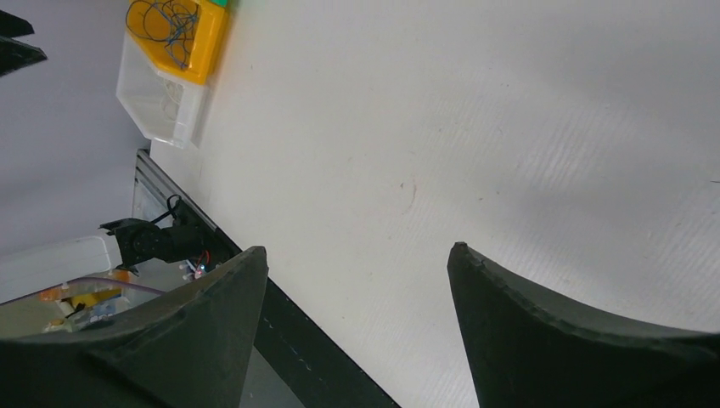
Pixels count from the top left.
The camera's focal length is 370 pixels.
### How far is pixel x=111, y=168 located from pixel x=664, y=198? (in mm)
939 millimeters

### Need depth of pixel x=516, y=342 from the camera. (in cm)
8.5 centimeters

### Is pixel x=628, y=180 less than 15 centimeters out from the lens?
no

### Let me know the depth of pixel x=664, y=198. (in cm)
25.7 centimeters

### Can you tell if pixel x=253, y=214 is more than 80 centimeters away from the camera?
no

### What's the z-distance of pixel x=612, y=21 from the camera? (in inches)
10.4 inches

